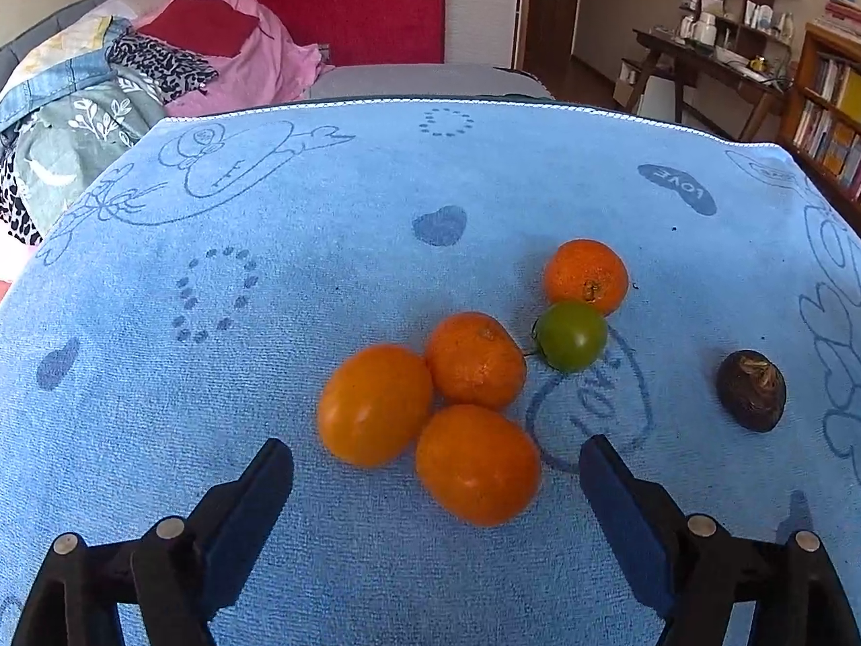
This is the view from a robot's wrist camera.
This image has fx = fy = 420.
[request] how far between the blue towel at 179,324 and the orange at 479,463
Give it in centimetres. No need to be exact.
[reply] Roughly 16 centimetres
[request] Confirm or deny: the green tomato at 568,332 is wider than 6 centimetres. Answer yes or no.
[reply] No
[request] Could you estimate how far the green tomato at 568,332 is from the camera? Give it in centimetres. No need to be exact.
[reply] Roughly 16 centimetres
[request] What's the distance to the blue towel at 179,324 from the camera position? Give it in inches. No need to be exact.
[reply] Roughly 7 inches
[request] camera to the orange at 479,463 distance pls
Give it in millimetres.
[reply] Roughly 115 millimetres
